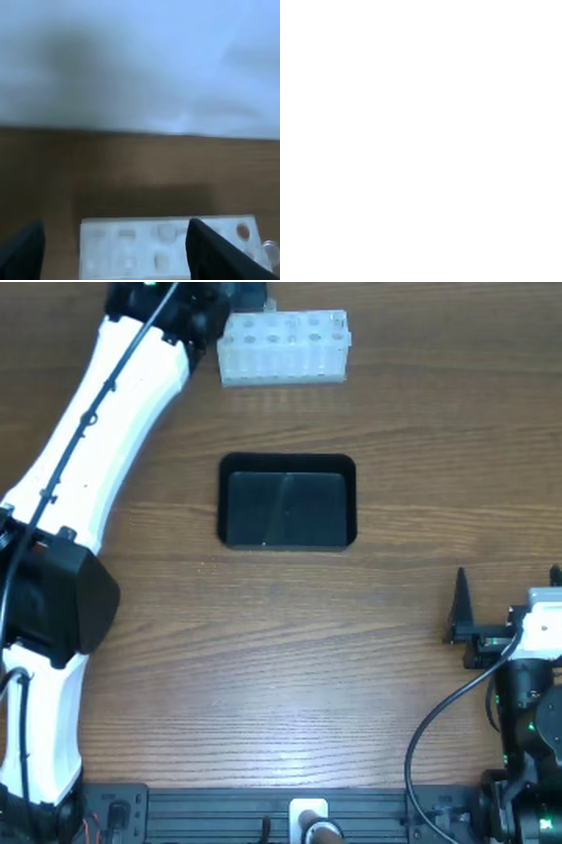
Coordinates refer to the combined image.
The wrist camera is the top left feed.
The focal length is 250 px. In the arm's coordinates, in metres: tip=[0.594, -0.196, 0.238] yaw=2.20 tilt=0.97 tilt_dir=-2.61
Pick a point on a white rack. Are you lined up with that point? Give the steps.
White rack: pixel (170, 248)
Going straight down, the gripper lands at: (99, 258)
Error right in the picture ≈ 0.065 m
Error up in the picture ≈ 0.012 m
Picture right, in the arm's axes = (cos(yaw), sin(yaw)) = (cos(2.20), sin(2.20)) = (-0.589, 0.808)
Picture up, in the arm's axes = (-sin(yaw), cos(yaw)) = (-0.808, -0.589)
Move = error right × picture right + error up × picture up = 0.065 × (-0.589, 0.808) + 0.012 × (-0.808, -0.589) = (-0.048, 0.045) m
Goal = tip + move = (0.594, -0.196) + (-0.048, 0.045) = (0.546, -0.151) m
Distance to move = √((-0.048)² + 0.045²) = 0.066 m
Lined up (within 0.02 m)? 0.066 ≥ 0.02, so no
